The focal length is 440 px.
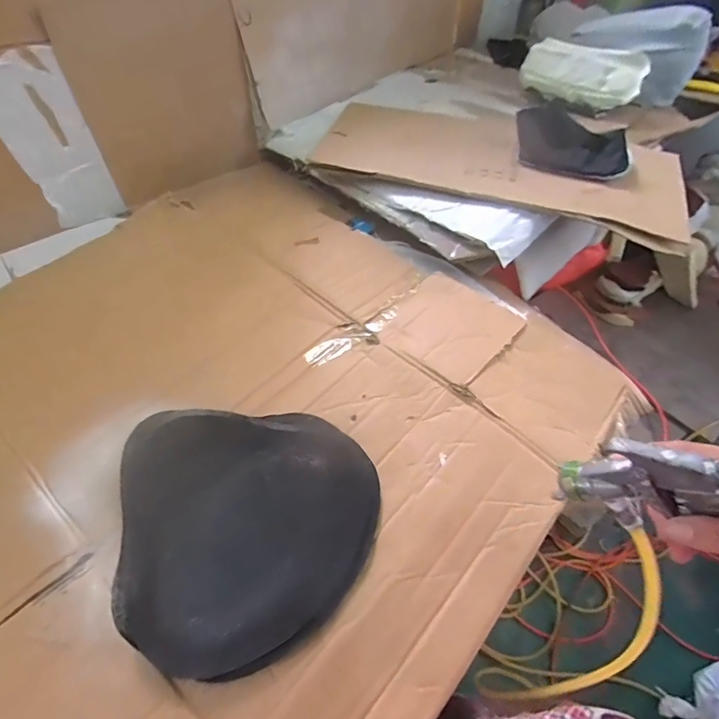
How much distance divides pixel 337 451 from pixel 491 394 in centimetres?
28.2

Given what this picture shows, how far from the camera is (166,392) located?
75.1 cm

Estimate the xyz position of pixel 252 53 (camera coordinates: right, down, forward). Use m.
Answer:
(-0.265, -0.761, 1.085)

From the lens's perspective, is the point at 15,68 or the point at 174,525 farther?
the point at 15,68

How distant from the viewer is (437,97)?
1.285m

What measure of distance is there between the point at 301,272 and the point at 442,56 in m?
1.015

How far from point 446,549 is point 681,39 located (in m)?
1.301

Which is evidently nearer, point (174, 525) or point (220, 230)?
point (174, 525)

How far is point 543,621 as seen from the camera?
46.93 inches

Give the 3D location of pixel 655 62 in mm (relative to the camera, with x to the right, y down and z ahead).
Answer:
(775, -776, 1143)

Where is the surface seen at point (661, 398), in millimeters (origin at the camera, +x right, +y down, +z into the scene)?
(1056, 135, 1527)

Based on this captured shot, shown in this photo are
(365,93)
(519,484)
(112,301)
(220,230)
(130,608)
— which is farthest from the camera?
(365,93)

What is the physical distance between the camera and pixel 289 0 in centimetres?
106.4

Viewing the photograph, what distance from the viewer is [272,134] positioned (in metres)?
1.197

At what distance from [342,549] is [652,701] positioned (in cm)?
101.1

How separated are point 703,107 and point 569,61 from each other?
1.712 ft

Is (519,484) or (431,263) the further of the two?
(431,263)

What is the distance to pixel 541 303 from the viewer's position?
179.6cm

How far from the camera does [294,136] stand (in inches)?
47.99

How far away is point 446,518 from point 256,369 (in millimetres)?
402

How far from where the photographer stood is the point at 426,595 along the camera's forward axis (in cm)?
57.3

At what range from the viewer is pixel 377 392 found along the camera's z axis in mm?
750

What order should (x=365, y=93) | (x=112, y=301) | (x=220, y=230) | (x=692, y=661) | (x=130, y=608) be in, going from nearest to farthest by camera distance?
(x=130, y=608)
(x=112, y=301)
(x=220, y=230)
(x=692, y=661)
(x=365, y=93)
